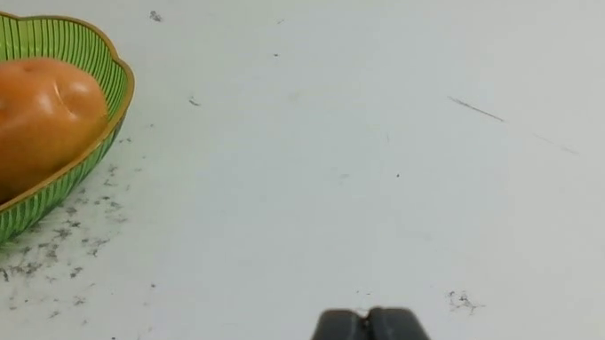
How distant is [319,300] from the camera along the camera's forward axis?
1.089 ft

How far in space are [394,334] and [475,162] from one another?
31.1cm

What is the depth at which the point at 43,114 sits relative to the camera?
0.37 metres

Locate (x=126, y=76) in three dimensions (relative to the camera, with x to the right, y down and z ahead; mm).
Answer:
(-91, -49, 424)

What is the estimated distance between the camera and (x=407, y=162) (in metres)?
0.41

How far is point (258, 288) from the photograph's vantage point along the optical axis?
0.34 metres

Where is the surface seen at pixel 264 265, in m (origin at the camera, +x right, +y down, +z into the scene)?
(-0.017, 0.042, 0.352)

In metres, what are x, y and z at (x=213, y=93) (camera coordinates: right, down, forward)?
(-0.053, -0.046, 0.482)

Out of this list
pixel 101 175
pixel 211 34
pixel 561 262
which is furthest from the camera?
pixel 211 34

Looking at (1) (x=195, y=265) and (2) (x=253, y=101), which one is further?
(2) (x=253, y=101)

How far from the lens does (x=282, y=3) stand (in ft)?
1.94

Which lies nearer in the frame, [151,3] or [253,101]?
[253,101]

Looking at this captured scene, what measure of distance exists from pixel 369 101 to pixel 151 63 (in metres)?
0.15

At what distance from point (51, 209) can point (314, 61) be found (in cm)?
20.3

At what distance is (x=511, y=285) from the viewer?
0.33 meters

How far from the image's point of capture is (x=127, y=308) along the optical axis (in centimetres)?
33.6

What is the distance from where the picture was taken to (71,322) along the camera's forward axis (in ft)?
1.09

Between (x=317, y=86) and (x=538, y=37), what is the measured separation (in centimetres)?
15.3

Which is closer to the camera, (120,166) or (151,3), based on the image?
(120,166)

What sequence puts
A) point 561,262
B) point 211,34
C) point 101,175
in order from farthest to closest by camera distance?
point 211,34
point 101,175
point 561,262

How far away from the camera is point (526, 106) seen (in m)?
0.45

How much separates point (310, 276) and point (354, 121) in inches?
5.02

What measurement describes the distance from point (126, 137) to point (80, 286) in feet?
0.39
